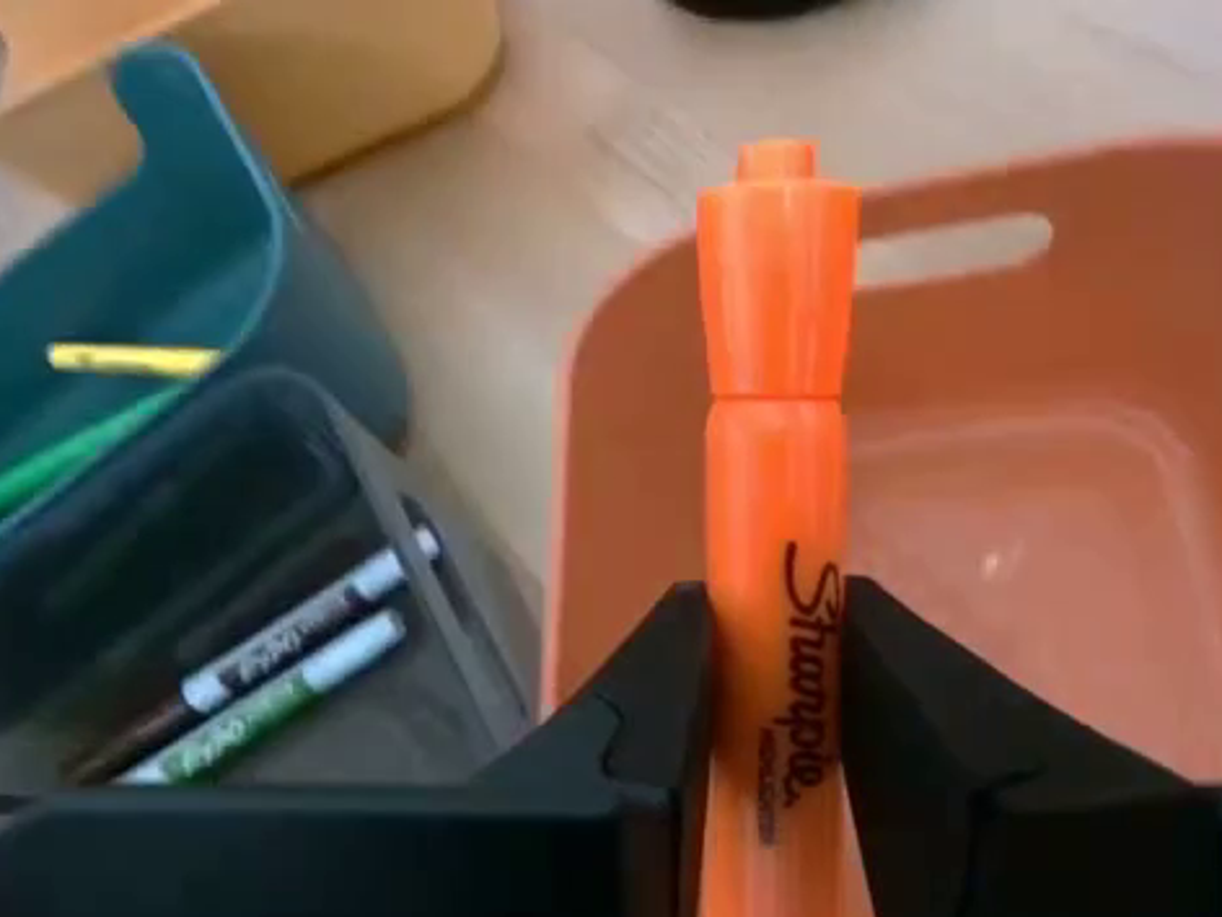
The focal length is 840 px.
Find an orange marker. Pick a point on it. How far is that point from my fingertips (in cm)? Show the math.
Where the fingertips would meet: at (760, 612), depth ≈ 10.9 cm
Orange marker: at (772, 426), depth ≈ 9.1 cm
Ahead = object depth − fingertip depth = 9.1 − 10.9 = -1.8 cm
Right of the fingertips ≈ 0.0 cm
Down from the fingertips ≈ -2.3 cm
Straight-line distance = √(ahead² + right² + down²) = √((-1.8)² + 0.0² + (-2.3)²) = 2.9 cm
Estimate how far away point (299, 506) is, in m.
0.251
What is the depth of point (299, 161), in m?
0.321
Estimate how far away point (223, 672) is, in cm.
23.9
